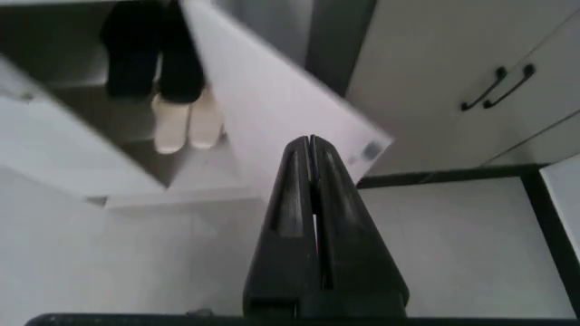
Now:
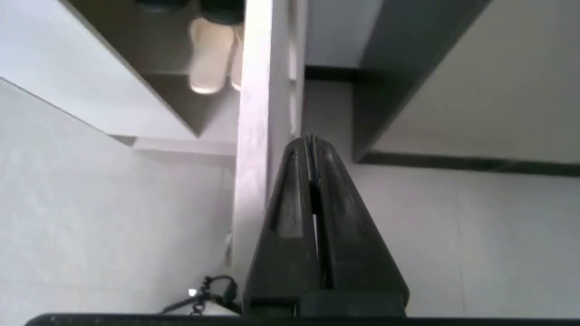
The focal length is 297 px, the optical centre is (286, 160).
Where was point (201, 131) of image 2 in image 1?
[169, 184]
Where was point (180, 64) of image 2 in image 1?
[146, 133]
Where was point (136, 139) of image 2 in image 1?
[107, 198]
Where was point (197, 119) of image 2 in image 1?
[163, 173]
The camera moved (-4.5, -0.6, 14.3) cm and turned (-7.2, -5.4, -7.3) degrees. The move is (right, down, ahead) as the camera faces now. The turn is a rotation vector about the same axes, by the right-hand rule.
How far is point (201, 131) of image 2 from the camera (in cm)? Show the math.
In image 1: (169, 184)
Lens distortion: small
Corrected for the turn = (169, 184) rotated by (7.2, 5.4, 7.3) degrees = (200, 134)
Shift in y = 134 - 131 = 3 px, too small to triangulate
Depth by eye ≈ 85.4 cm
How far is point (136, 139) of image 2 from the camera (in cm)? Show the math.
In image 1: (107, 198)
Lens distortion: small
Corrected for the turn = (107, 198) rotated by (7.2, 5.4, 7.3) degrees = (143, 140)
Shift in x = 143 - 136 = 7 px, too small to triangulate
Depth by eye ≈ 100.5 cm
